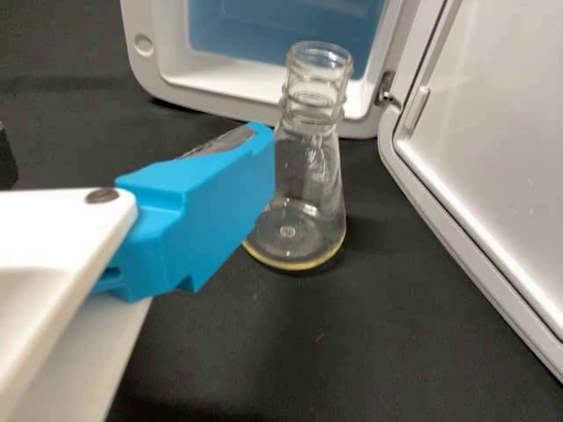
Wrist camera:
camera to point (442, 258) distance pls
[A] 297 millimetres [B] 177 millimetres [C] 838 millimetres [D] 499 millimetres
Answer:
A
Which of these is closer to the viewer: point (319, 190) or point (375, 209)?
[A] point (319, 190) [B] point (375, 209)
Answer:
A
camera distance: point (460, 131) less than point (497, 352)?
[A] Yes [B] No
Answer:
B
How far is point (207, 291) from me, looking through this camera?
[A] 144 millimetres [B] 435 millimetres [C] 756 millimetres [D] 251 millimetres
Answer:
D
